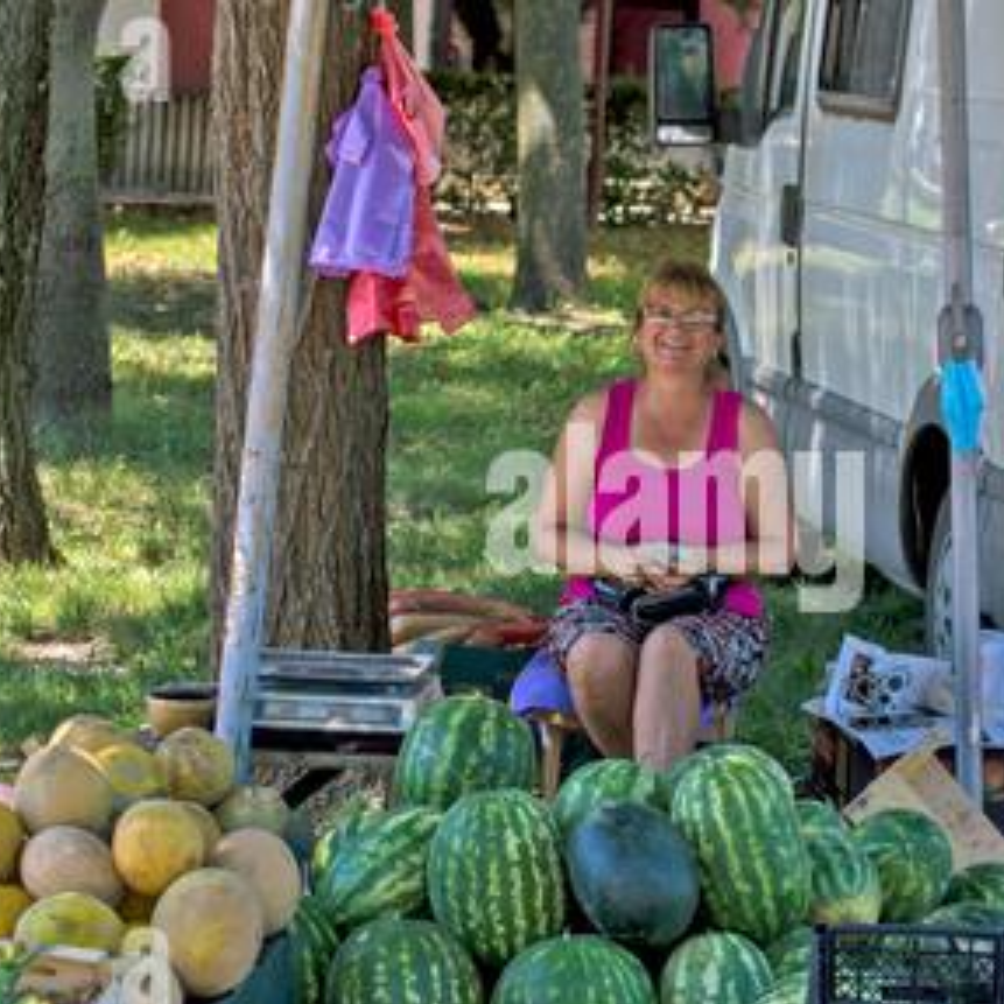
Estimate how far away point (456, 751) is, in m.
5.855
